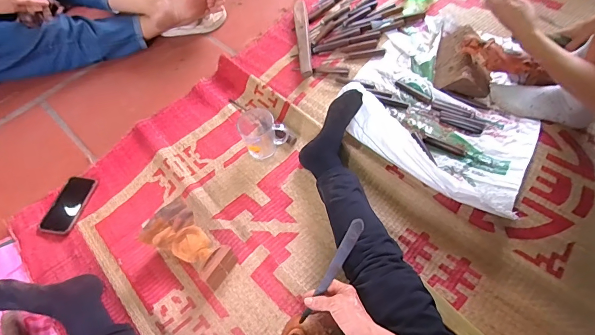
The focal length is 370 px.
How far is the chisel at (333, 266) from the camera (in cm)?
61.9
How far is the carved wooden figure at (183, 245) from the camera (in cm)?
76.4
